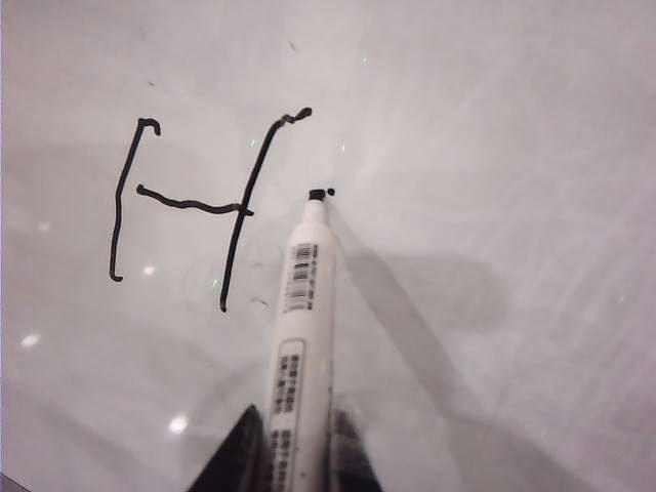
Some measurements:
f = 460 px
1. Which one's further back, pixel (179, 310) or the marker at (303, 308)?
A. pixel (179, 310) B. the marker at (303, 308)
A
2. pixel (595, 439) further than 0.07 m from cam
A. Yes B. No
A
